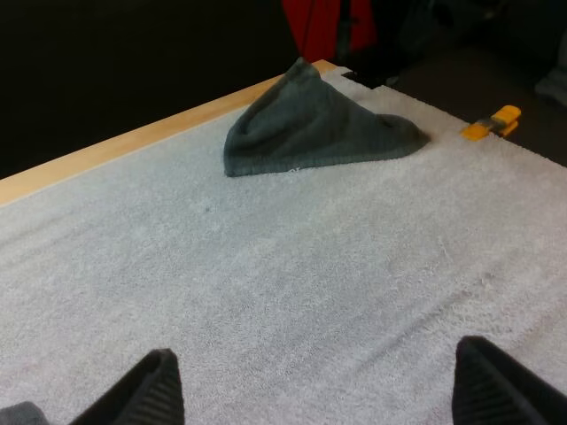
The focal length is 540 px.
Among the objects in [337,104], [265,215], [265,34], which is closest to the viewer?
[265,215]

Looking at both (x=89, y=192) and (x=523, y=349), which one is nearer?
(x=523, y=349)

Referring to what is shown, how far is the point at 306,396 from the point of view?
1.391 ft

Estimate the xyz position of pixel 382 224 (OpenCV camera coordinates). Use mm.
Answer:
(93, 3, 574)

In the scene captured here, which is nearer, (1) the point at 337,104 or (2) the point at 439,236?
(2) the point at 439,236

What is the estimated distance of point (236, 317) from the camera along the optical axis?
0.480m

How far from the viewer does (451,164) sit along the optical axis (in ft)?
2.175

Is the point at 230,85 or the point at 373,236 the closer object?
the point at 373,236

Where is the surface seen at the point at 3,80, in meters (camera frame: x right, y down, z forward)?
(-0.456, -0.221, 0.848)

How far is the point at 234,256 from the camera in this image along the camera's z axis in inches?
21.06

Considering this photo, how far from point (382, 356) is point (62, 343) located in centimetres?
27.0

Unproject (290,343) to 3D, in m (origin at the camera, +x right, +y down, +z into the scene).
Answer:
(-0.004, 0.104, 0.459)

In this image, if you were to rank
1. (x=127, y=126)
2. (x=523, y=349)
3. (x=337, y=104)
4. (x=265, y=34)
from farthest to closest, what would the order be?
(x=265, y=34) → (x=127, y=126) → (x=337, y=104) → (x=523, y=349)

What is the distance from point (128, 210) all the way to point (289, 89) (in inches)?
11.20

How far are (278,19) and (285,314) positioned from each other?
3.049 feet

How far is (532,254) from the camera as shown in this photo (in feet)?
1.780

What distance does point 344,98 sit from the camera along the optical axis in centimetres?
75.0

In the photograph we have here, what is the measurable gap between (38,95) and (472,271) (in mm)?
748

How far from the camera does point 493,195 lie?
61.7 cm

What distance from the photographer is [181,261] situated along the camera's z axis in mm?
530

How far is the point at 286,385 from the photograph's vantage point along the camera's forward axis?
43.1 cm

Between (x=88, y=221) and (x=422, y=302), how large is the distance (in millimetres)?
352

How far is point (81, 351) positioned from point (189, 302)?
3.82 inches
